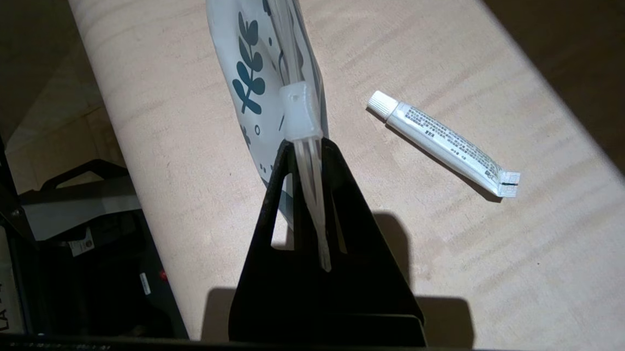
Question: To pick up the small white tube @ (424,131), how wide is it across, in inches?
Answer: 0.6 inches.

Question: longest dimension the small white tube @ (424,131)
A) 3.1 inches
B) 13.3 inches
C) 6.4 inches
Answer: A

